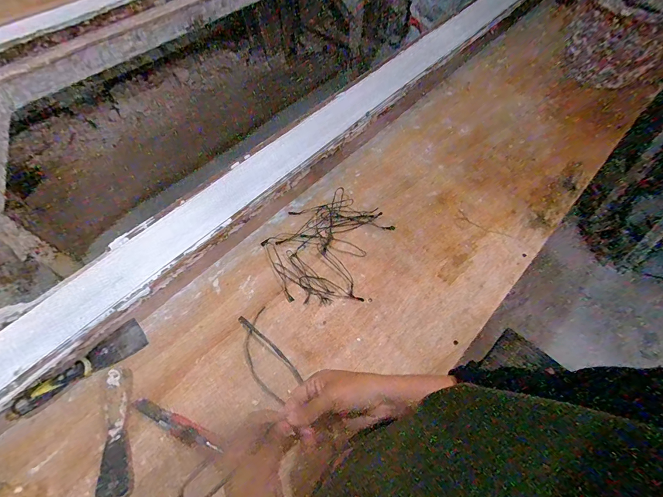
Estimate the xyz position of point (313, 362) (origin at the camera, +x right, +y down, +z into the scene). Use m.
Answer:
(-0.029, 0.184, 0.553)

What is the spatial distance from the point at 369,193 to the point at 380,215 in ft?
0.21

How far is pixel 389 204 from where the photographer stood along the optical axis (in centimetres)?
71.4

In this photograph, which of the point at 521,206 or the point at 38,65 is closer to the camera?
the point at 521,206

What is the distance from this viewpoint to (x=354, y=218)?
0.70 metres

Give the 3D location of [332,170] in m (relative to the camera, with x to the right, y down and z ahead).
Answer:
(0.002, -0.175, 0.771)

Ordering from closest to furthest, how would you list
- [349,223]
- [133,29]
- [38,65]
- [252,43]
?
[349,223], [38,65], [133,29], [252,43]

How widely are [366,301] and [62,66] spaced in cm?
119.0

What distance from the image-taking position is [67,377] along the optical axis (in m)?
0.53

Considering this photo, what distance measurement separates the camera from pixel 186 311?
59.7cm

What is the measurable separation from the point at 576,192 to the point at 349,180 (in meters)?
0.49

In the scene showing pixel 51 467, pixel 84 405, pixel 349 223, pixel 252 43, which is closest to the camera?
pixel 51 467

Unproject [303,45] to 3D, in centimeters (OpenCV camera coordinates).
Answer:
(-12.8, -93.5, 157.6)

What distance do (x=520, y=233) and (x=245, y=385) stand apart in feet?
1.92

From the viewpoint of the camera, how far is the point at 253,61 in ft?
5.09

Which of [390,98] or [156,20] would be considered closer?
[390,98]

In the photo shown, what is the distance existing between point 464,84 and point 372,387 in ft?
2.97

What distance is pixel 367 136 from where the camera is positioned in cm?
80.7

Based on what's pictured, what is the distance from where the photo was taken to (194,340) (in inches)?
22.50

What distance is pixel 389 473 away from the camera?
344 millimetres

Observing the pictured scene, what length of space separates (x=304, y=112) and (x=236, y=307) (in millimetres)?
1291

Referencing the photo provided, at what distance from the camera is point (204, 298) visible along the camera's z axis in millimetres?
608

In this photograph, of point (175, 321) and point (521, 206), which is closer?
point (175, 321)
